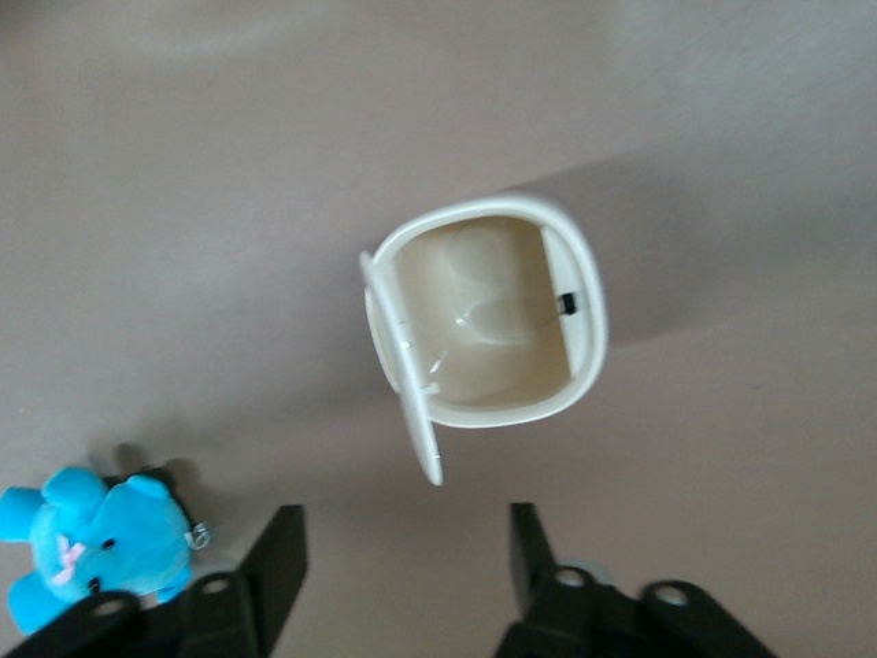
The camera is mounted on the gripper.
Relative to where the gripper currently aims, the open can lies 4.0 centimeters right and 3.2 centimeters up.
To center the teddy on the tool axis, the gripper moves 29.4 centimeters left and 16.9 centimeters down.
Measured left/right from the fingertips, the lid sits 1.6 centimeters left.
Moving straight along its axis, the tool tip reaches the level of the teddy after 27.8 centimeters.
